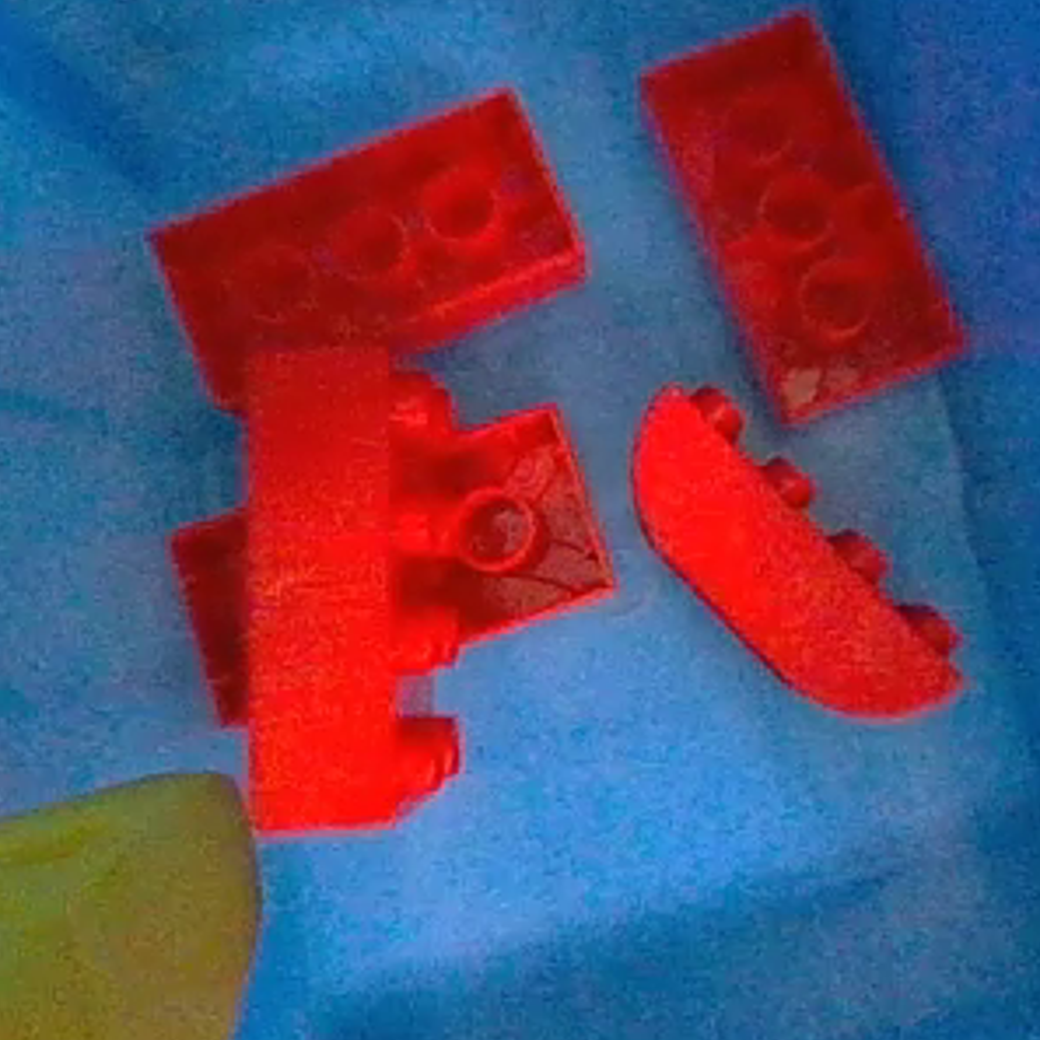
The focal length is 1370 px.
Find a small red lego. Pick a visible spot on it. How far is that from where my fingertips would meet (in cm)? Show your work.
Where the fingertips would meet: at (743, 852), depth ≈ 9.3 cm
Small red lego: at (432, 229), depth ≈ 22.2 cm
Ahead = object depth - fingertip depth = 22.2 - 9.3 = 12.9 cm
Right of the fingertips ≈ -4.9 cm
Down from the fingertips ≈ -5.4 cm
Total distance = √(ahead² + right² + down²) = √(12.9² + (-4.9)² + (-5.4)²) = 14.8 cm
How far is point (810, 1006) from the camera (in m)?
0.225
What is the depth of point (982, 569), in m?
0.238
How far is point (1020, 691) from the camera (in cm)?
23.1
